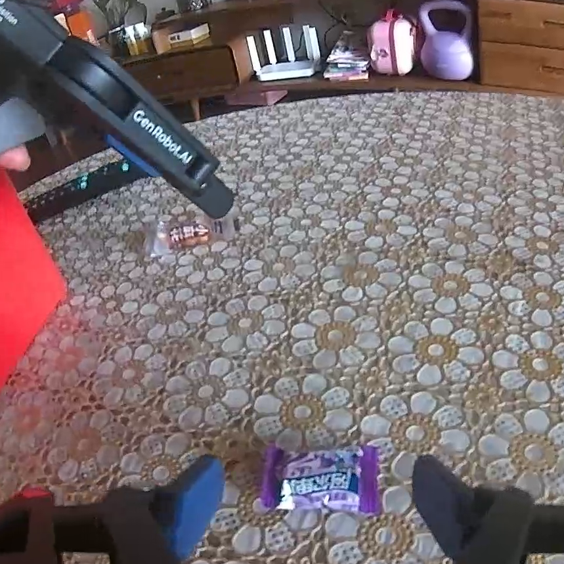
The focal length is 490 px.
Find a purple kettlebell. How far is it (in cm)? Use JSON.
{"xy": [446, 50], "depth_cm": 125.9}
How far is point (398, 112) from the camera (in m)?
0.416
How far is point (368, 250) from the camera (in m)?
0.279
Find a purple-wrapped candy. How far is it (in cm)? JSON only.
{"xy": [336, 479], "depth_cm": 17.4}
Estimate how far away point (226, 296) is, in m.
0.270
